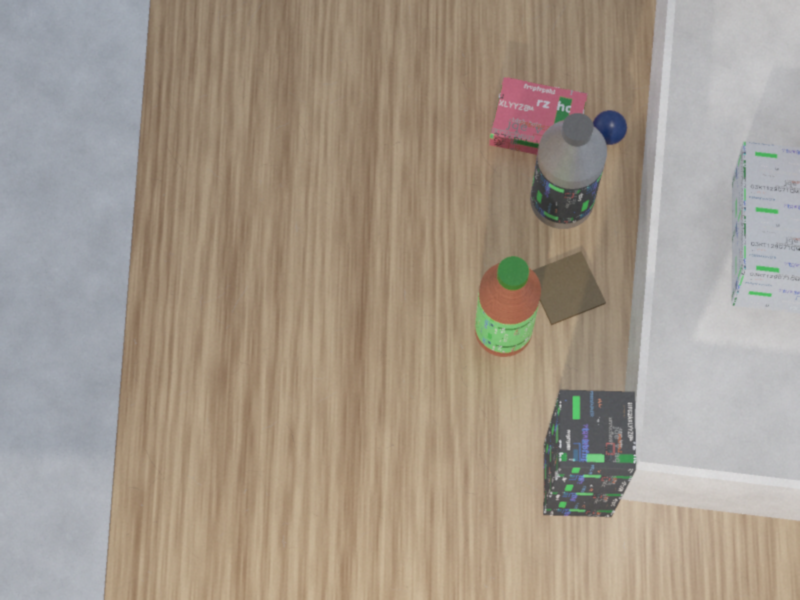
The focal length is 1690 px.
The camera is separated from the spot at pixel (159, 181) by 181 cm.
Of the box located at (589, 453) and the ball located at (611, 126), the more remote from the camera is the ball.
By my estimate, the bottle located at (507, 307) is 162 cm from the camera.
